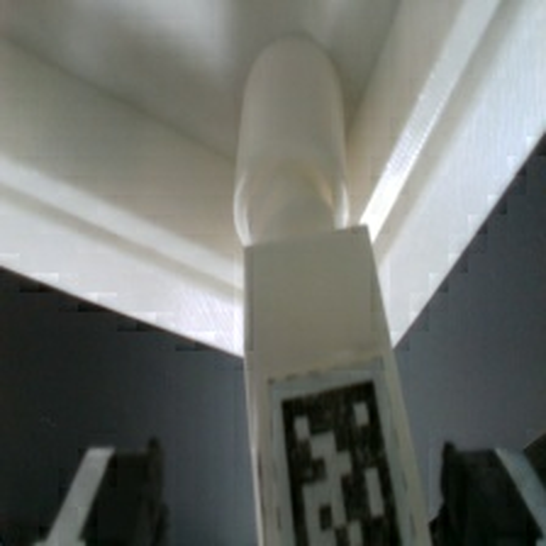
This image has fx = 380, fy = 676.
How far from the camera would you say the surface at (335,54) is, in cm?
approximately 11.4 cm

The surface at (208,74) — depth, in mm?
approximately 119 mm

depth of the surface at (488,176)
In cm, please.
approximately 10.0 cm

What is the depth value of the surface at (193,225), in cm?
approximately 11.9 cm

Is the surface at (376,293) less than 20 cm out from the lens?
yes

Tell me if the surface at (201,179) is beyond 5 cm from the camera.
yes

